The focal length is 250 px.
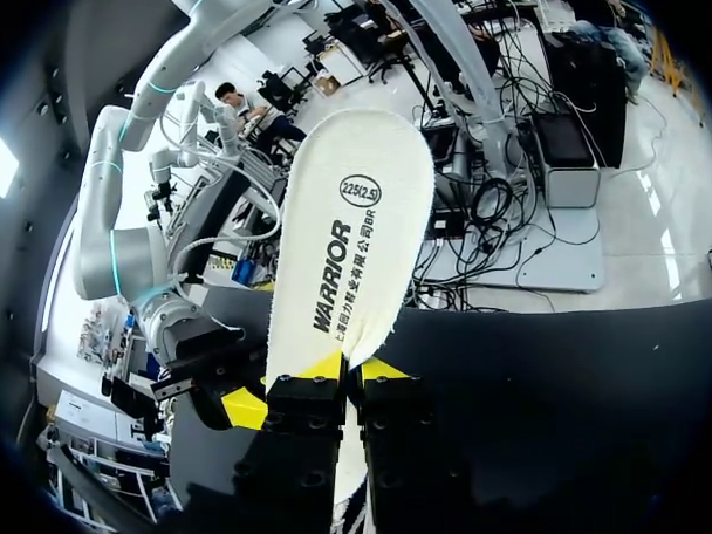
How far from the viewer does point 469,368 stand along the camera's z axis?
167mm

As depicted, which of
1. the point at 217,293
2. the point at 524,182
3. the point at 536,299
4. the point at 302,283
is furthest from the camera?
the point at 524,182

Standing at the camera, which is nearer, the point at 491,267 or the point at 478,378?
the point at 478,378

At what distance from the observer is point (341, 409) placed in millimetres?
80

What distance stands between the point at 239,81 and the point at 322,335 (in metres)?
5.601

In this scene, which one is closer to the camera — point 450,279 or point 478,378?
point 478,378

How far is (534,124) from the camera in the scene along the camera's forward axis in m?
0.635

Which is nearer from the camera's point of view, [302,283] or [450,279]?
[302,283]

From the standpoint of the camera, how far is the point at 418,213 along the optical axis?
0.094m

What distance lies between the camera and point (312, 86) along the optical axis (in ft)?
13.448

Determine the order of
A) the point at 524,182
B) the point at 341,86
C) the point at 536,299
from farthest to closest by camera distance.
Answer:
the point at 341,86 > the point at 524,182 > the point at 536,299

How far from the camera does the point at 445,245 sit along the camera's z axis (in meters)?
0.984

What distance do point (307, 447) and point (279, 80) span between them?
5486mm

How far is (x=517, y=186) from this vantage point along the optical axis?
2.728 feet

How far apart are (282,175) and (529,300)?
1780mm

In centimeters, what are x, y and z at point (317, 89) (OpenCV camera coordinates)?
(-68.0, -322.5, 362.5)

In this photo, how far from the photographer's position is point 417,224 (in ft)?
0.313

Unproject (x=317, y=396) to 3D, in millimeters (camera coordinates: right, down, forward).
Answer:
(-13, 46, 79)

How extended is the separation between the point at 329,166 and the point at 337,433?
0.344ft

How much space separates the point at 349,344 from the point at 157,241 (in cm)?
33.1

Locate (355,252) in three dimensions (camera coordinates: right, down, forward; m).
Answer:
(0.000, -0.006, 0.106)

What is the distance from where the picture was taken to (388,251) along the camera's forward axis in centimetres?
10.1

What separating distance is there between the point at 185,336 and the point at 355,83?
4090mm
